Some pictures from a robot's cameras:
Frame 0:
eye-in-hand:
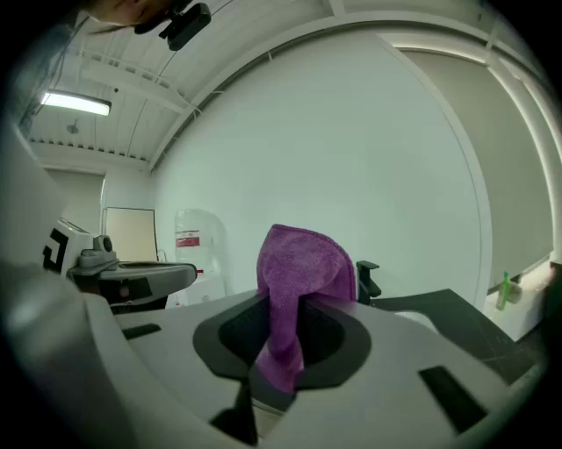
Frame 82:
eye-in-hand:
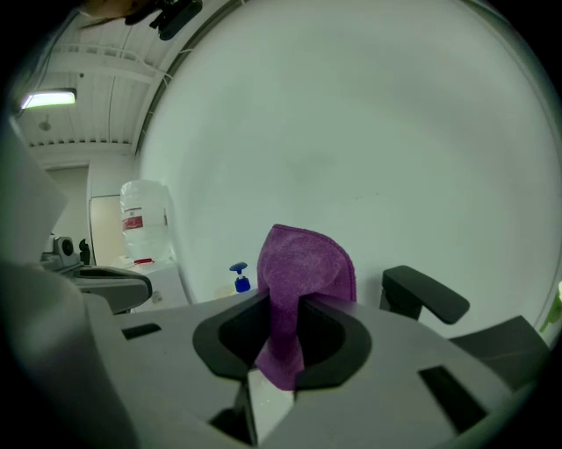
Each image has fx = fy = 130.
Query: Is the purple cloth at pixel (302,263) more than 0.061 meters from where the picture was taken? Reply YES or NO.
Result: YES
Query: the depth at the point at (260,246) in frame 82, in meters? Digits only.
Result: 0.285
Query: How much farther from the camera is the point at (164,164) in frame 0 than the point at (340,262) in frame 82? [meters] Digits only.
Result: 1.754
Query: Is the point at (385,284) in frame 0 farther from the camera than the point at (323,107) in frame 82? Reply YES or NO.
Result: YES
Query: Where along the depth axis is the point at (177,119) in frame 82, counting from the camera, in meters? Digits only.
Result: 0.515
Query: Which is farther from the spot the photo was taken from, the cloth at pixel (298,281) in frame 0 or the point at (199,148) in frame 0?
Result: point at (199,148) in frame 0
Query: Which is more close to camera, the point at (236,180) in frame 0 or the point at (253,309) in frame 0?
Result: point at (253,309) in frame 0
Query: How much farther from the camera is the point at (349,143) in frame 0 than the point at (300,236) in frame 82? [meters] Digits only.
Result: 0.427
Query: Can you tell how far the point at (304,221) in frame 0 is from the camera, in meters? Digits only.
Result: 0.628
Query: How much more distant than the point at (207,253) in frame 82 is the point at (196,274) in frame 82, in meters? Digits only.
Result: 0.088
